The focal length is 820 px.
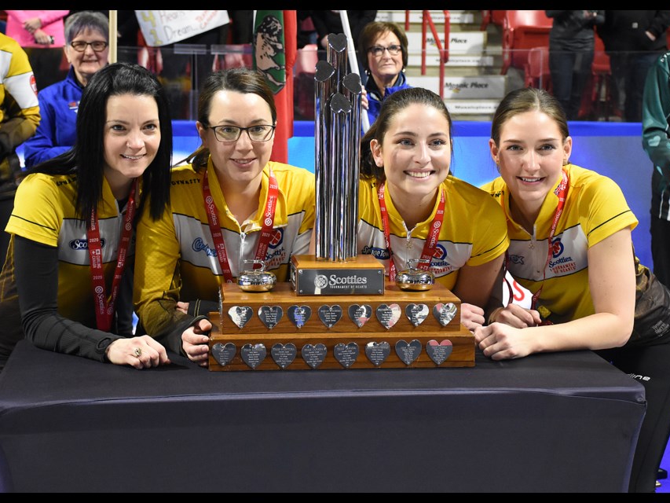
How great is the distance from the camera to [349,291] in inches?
59.0

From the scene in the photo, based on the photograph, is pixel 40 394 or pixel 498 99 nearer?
pixel 40 394

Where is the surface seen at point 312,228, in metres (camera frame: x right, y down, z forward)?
(-0.05, -0.05, 1.82)

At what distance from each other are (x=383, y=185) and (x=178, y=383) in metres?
0.68

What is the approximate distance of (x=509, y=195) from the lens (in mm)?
1903

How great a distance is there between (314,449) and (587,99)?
3320mm

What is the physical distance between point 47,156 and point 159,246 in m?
1.50

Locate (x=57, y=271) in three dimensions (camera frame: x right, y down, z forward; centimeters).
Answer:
(-56, 4, 168)

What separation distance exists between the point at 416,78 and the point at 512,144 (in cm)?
354

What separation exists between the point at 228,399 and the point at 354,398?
8.2 inches

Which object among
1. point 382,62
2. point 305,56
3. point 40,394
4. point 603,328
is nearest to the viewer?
point 40,394

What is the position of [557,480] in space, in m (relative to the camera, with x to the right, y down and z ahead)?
(0.39, 0.40, 1.43)

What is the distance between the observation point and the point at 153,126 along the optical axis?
173 centimetres

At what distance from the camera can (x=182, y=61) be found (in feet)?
12.8

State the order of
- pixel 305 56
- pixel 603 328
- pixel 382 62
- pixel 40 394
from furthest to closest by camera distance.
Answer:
pixel 305 56 → pixel 382 62 → pixel 603 328 → pixel 40 394

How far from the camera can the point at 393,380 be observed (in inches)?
56.5

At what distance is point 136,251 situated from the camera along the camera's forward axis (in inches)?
68.1

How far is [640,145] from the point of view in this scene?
3.78 m

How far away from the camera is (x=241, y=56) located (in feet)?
12.9

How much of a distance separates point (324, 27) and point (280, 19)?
2605mm

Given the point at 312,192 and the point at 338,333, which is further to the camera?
the point at 312,192

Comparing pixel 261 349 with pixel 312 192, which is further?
pixel 312 192

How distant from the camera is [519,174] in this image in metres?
1.78
